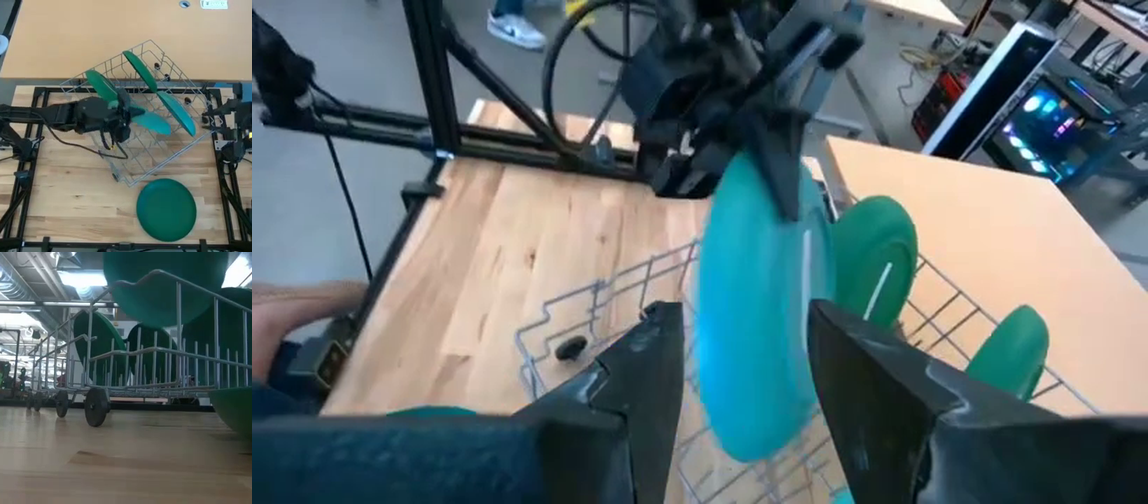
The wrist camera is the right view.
By how much, and which way, is the held plate @ [761, 316] off to the side of the gripper? Report lengths in meters.
Answer: Right 0.027m.
Along the approach vector, what's the offset from the TCP to the held plate @ [761, 316]? Report lengths in meters.
Answer: Approx. 0.144m.
